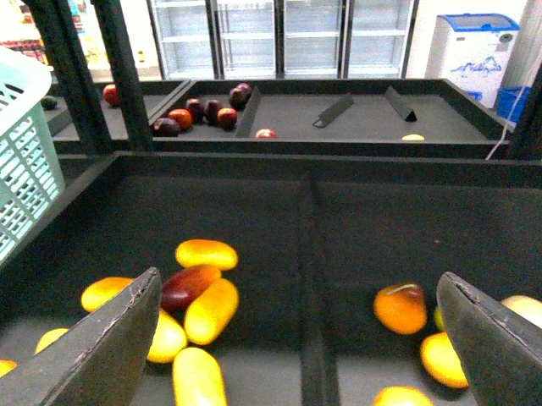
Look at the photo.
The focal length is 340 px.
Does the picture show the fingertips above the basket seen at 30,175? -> no
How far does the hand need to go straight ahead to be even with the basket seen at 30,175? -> approximately 30.1 centimetres
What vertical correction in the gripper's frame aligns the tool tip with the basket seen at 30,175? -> down: 10.4 centimetres
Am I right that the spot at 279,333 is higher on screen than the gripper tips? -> no
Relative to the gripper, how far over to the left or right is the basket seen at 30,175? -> left: 30.7 centimetres
